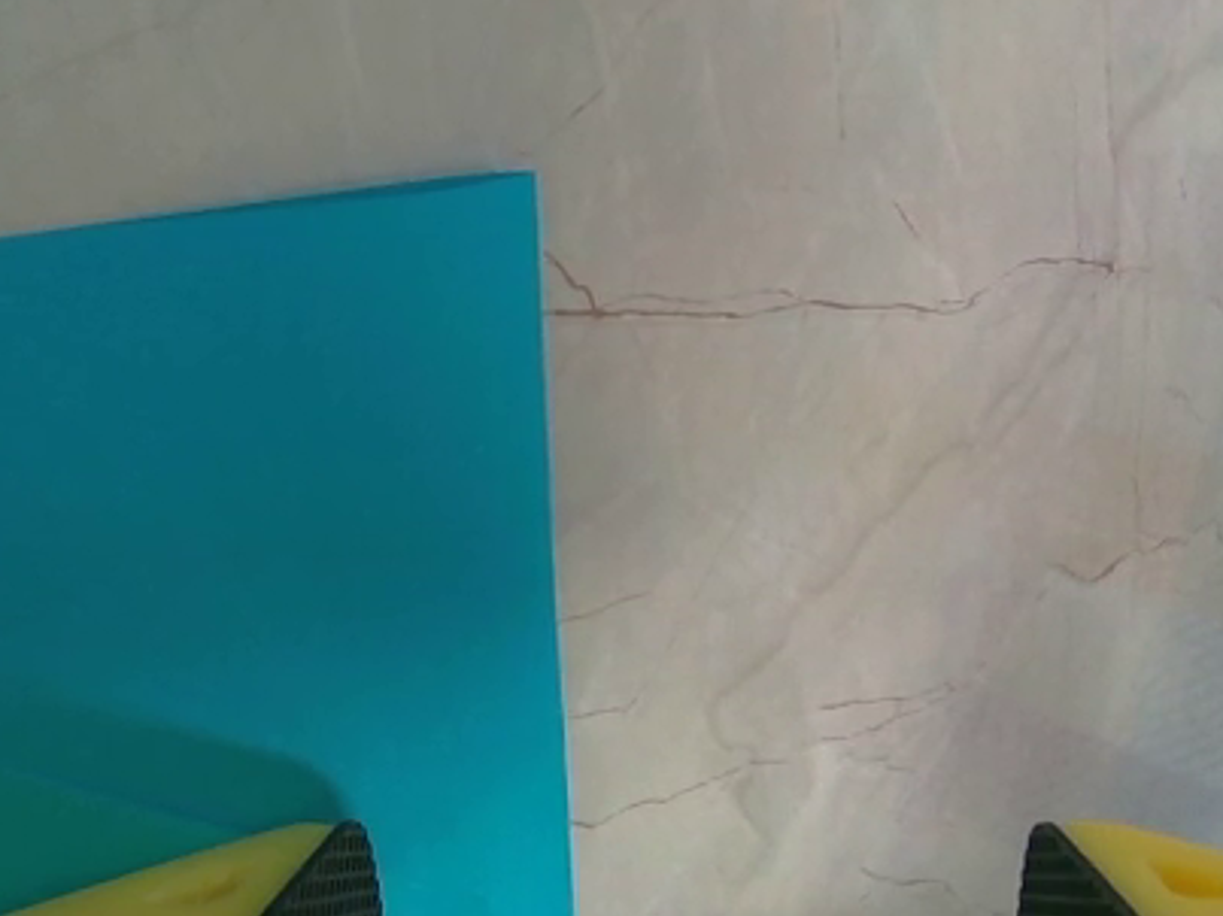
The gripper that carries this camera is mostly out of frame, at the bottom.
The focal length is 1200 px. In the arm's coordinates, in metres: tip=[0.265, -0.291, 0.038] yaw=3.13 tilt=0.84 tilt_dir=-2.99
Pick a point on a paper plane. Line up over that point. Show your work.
Paper plane: at (128, 520)
Spot straight below the gripper: (520, 780)
Offset right in the image ~ -0.029 m
Offset up in the image ~ 0.034 m
Image right, in the arm's axes = (cos(yaw), sin(yaw)) = (cos(3.13), sin(3.13)) = (-1.000, 0.012)
Image up, in the arm's axes = (-sin(yaw), cos(yaw)) = (-0.012, -1.000)
Move = offset right * image right + offset up * image up = -0.029 * (-1.000, 0.012) + 0.034 * (-0.012, -1.000) = (0.029, -0.034) m
Goal = tip + move = (0.265, -0.291) + (0.029, -0.034) = (0.294, -0.325) m
Length of the move = sqrt(0.029**2 + (-0.034)**2) = 0.045 m
Lined up before moving (within 0.02 m)? 0.045 >= 0.02, so no
